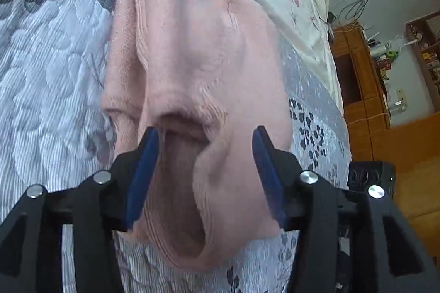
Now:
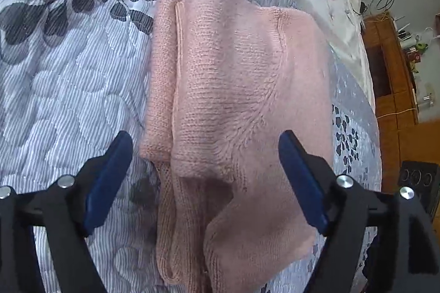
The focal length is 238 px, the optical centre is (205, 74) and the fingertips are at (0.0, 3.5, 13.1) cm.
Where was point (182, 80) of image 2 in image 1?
[140, 49]
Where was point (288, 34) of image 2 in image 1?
[235, 18]
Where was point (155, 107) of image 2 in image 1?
[114, 69]
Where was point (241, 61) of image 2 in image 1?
[193, 37]
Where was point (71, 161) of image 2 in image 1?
[35, 104]
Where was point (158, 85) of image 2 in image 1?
[116, 50]
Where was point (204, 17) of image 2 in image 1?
out of view
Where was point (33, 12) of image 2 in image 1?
out of view
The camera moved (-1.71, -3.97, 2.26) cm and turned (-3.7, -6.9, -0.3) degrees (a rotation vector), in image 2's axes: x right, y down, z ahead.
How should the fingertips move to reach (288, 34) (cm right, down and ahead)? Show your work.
Same point in image 1: (235, 18)
Lens distortion: small
Without the rotation = (235, 18) rotated by (3.7, 6.9, 0.3) degrees = (266, 0)
Shift in y = 0 − 34 = -34 px
Pixels from centre = 0 − 74 = -74 px
Depth = (focal length × move down − pixels from centre × move ahead) / shift = (238 × (-3.97) − (-74) × 2.26) / (-34) = (-944.86 − (-167.24)) / (-34) = -777.62 / (-34) = 22.9 cm
Right of the camera ≈ 8.4 cm
Down from the camera ≈ -4.1 cm
Offset = (right, down, depth) − fingertips = (8.4, -4.1, 22.9) − (0.0, 3.5, 13.1) = (8.4, -7.6, 9.8) cm
Would closing now pinch that exact spot? no
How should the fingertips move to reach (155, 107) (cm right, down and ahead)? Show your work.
Same point in image 1: (114, 69)
Lens distortion: small
Without the rotation = (114, 69) rotated by (3.7, 6.9, 0.3) degrees = (145, 54)
Shift in y = 54 − 107 = -53 px
Pixels from centre = 54 − 74 = -20 px
Depth = (focal length × move down − pixels from centre × move ahead) / shift = (238 × (-3.97) − (-20) × 2.26) / (-53) = (-944.86 − (-45.2)) / (-53) = -899.66 / (-53) = 17.0 cm
Right of the camera = (x − centre x) × depth / focal length = (155 − 205) × 17.0 / 238 = -3.6 cm
Down from the camera = (y − centre y) × depth / focal length = (107 − 74) × 17.0 / 238 = 2.4 cm
Offset = (right, down, depth) − fingertips = (-3.6, 2.4, 17.0) − (0.0, 3.5, 13.1) = (-3.6, -1.1, 3.9) cm
Would closing now pinch that exact spot? no
